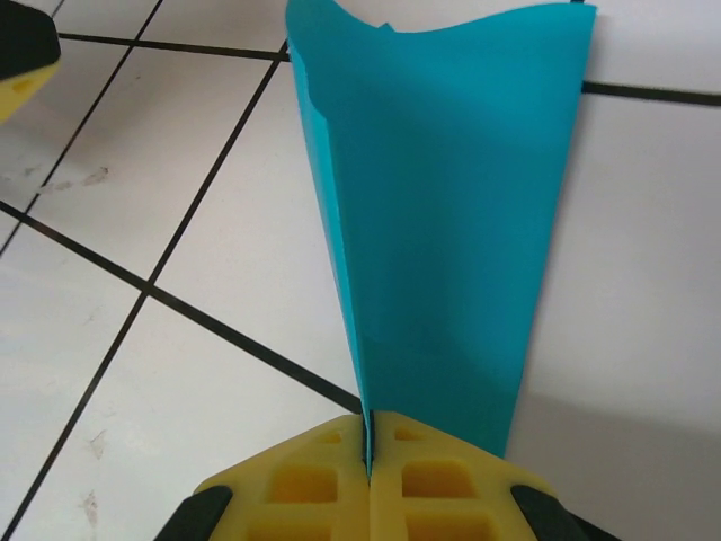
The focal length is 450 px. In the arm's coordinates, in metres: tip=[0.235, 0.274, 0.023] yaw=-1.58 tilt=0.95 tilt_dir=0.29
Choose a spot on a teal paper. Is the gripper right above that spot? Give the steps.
Teal paper: at (439, 130)
Spot straight below the gripper: (393, 443)
Error right in the image: about 0.020 m
Error up in the image: about 0.082 m
Image right, in the arm's axes = (cos(yaw), sin(yaw)) = (cos(-1.58), sin(-1.58)) = (-0.009, -1.000)
Image up, in the arm's axes = (-sin(yaw), cos(yaw)) = (1.000, -0.009)
Move = error right * image right + error up * image up = 0.020 * (-0.009, -1.000) + 0.082 * (1.000, -0.009) = (0.082, -0.021) m
Goal = tip + move = (0.235, 0.274) + (0.082, -0.021) = (0.317, 0.253) m
Distance to move = sqrt(0.082^2 + (-0.021)^2) = 0.085 m
Lined up (within 0.02 m)? 0.085 >= 0.02, so no
